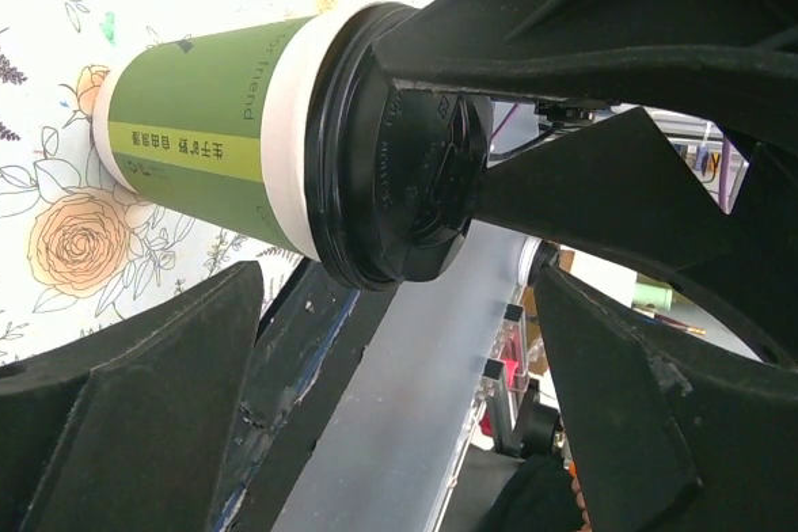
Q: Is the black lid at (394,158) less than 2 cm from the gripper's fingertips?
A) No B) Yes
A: A) No
